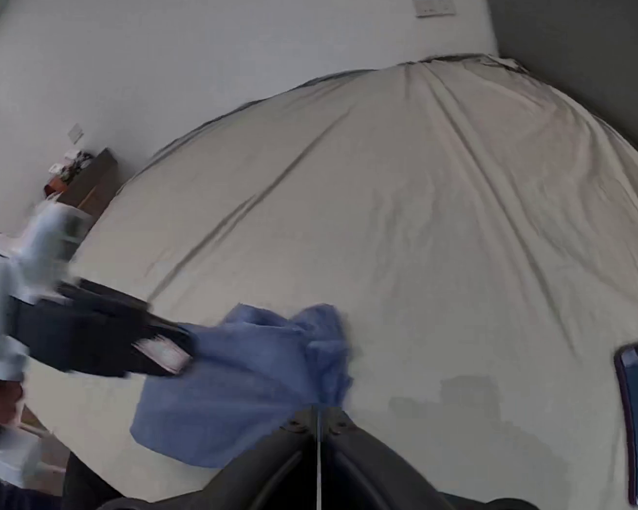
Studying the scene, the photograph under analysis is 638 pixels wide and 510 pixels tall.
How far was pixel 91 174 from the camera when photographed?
4.310 feet

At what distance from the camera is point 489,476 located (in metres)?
0.146

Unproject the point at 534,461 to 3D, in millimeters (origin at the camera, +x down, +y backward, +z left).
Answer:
(163, -138, -183)

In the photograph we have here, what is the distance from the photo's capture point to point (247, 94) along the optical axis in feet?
4.036

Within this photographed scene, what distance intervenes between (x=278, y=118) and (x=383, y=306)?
858mm

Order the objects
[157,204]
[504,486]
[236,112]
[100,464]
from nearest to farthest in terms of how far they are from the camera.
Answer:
1. [504,486]
2. [100,464]
3. [157,204]
4. [236,112]

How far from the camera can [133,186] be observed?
3.752ft

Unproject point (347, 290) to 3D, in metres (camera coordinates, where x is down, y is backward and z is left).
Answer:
(0.041, -0.326, -0.034)

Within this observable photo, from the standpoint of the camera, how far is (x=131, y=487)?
0.216m

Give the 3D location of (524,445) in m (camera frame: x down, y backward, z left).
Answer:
(0.152, -0.152, -0.176)

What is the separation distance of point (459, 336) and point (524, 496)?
166mm

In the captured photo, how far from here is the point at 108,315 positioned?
6.45 inches

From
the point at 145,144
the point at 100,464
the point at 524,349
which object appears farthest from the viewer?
the point at 145,144

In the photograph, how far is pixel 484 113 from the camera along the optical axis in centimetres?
54.1

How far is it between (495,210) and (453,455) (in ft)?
1.018

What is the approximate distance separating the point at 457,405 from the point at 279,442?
7.85 inches

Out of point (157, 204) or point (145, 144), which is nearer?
point (157, 204)

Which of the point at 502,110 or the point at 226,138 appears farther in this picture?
the point at 226,138

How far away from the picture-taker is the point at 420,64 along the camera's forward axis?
1012 mm

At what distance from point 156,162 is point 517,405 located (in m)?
1.613

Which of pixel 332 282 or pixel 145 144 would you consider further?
pixel 145 144

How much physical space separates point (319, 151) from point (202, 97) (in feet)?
3.471

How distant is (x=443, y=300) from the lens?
275 mm
